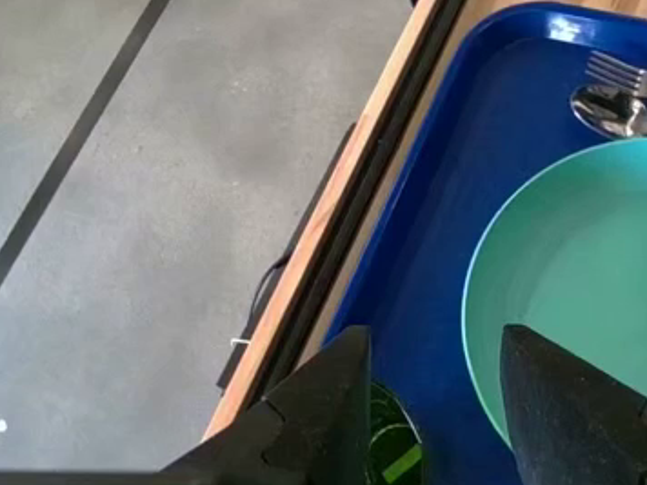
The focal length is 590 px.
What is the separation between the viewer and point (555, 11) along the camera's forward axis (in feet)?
1.55

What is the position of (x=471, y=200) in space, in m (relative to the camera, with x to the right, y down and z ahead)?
(0.119, -0.033, 0.462)

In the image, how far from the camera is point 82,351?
160.8cm

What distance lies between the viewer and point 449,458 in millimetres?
400

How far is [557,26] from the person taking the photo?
0.48m

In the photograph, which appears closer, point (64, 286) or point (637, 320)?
point (637, 320)

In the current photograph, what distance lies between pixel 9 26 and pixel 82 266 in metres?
1.07

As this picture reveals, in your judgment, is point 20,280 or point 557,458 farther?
point 20,280

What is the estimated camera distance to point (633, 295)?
1.277 feet

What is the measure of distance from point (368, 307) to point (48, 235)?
1.59 meters

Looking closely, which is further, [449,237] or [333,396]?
[449,237]

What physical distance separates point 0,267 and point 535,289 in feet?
5.82

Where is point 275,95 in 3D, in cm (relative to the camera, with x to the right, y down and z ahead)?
(-13.2, -42.1, 171.8)

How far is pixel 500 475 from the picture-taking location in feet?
1.26

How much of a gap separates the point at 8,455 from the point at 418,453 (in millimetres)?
1613

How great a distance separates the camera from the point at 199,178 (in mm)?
1696

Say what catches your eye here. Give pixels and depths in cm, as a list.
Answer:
- cup [389, 467]: 25.8 cm

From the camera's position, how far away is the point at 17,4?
226.3 cm
